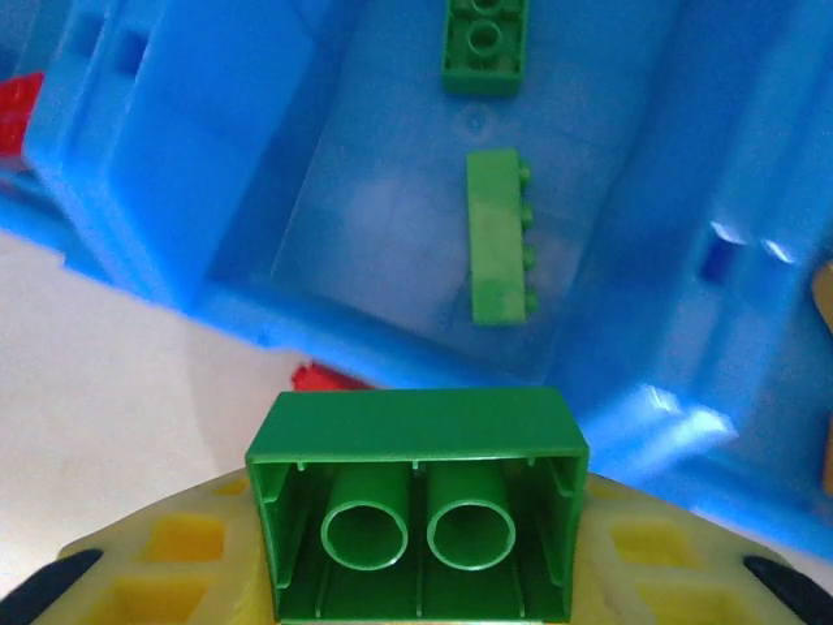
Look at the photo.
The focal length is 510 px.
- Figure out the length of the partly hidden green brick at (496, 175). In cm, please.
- 6.3 cm.
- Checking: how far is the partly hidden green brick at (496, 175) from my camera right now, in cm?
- 18.7 cm.
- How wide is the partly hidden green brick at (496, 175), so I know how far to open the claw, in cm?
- 1.9 cm.
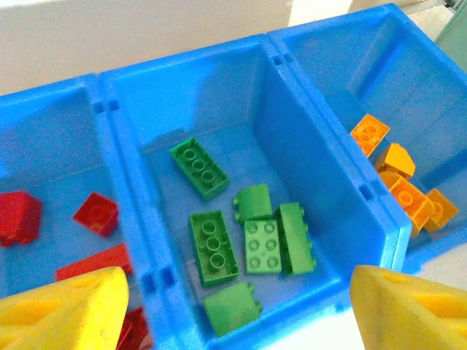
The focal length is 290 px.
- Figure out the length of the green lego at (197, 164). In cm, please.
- 6.6 cm.
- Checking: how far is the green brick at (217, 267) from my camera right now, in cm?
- 24.5 cm.
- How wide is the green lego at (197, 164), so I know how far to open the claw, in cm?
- 3.1 cm.
